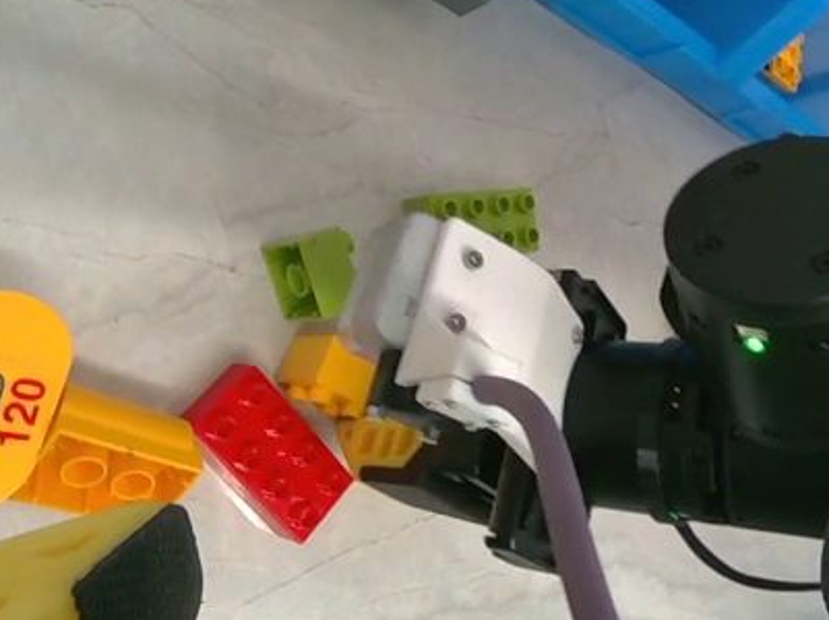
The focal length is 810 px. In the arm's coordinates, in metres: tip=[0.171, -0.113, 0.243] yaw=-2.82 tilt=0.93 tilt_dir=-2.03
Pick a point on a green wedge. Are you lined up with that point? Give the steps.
Green wedge: pixel (311, 273)
Where the gripper would land, going straight down: (41, 433)
Error right in the image ≈ 0.086 m
Error up in the image ≈ 0.053 m
Image right, in the arm's axes = (cos(yaw), sin(yaw)) = (cos(-2.82), sin(-2.82)) = (-0.949, -0.316)
Image up, in the arm's axes = (-sin(yaw), cos(yaw)) = (0.316, -0.949)
Move = error right * image right + error up * image up = 0.086 * (-0.949, -0.316) + 0.053 * (0.316, -0.949) = (-0.065, -0.077) m
Target = tip + move = (0.171, -0.113) + (-0.065, -0.077) = (0.106, -0.190) m
Length of the move = sqrt((-0.065)^2 + (-0.077)^2) = 0.101 m
Lined up (within 0.02 m)? 0.101 >= 0.02, so no
